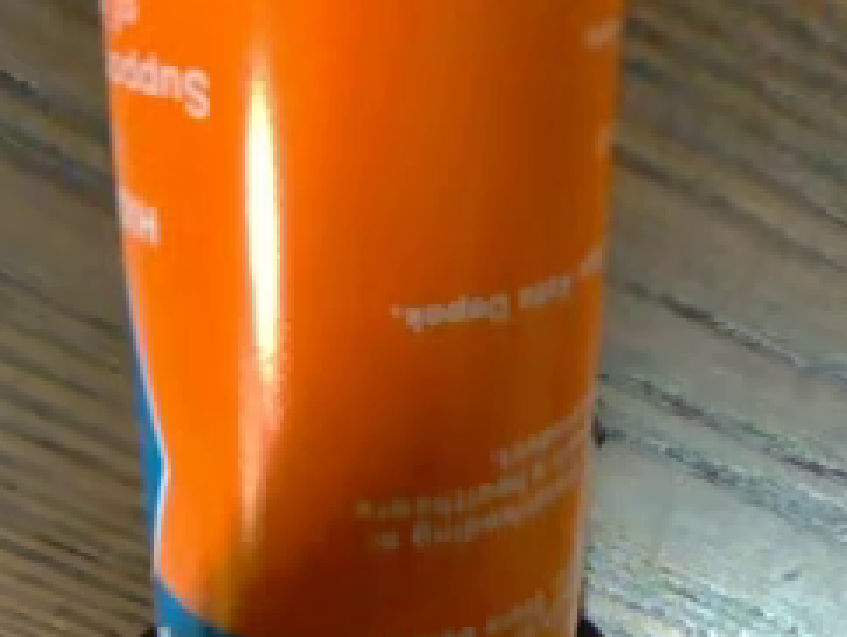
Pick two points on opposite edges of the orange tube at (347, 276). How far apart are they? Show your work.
True size ≈ 2.7 cm
Edge pixels: (127, 276), (600, 276)
Size in pixels = 600 - 127 = 473 px
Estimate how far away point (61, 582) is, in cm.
9.5
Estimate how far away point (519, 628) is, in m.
0.067
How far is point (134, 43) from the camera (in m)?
0.061
